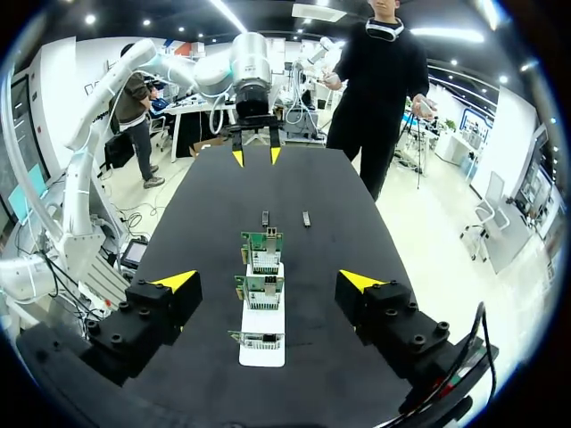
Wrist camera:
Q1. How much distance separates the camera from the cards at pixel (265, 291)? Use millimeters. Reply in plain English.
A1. Around 250 mm.

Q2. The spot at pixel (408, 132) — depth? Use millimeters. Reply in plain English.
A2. The camera is 1980 mm from the spot at pixel (408, 132).

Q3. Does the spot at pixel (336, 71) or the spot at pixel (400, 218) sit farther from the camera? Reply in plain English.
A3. The spot at pixel (400, 218), by depth.

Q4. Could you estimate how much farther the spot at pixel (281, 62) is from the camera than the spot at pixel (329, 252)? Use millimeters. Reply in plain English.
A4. Roughly 3737 mm farther from the camera.

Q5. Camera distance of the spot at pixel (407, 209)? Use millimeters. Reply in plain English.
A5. The camera is 1736 mm from the spot at pixel (407, 209).

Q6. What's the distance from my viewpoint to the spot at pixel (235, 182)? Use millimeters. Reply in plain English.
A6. Somewhere near 627 mm.

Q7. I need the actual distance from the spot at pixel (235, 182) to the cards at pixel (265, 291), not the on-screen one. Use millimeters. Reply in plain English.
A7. That's roughly 445 mm.

